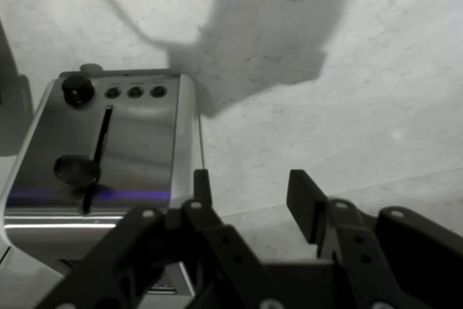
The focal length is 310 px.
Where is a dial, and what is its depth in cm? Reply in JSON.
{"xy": [77, 90], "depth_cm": 28.6}
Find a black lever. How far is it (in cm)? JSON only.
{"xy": [76, 171], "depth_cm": 22.0}
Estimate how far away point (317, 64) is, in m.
0.325
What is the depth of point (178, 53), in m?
0.321
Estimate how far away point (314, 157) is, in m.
0.463
